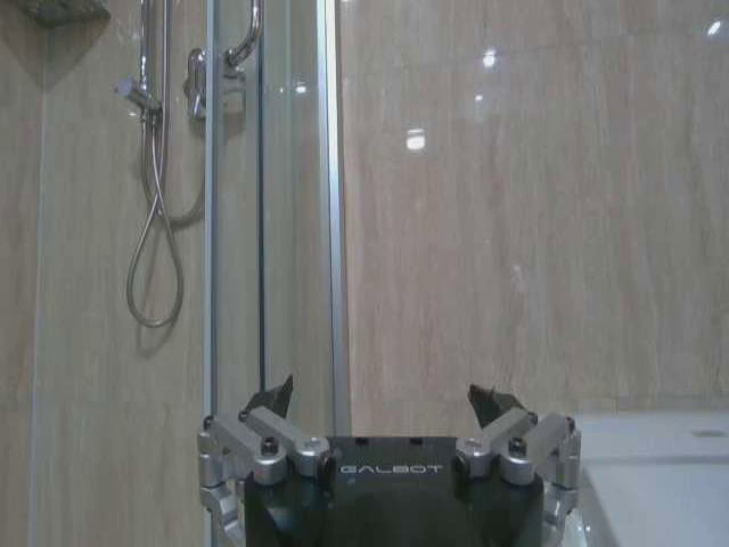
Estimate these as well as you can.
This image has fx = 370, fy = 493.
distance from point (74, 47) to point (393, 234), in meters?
approximately 0.999 meters
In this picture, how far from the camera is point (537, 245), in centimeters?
approximately 84.0 centimeters
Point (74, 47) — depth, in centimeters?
approximately 106.2 centimeters
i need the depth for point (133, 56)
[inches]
approximately 40.2 inches
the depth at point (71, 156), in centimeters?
approximately 102.6 centimeters
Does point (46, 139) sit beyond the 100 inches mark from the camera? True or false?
false
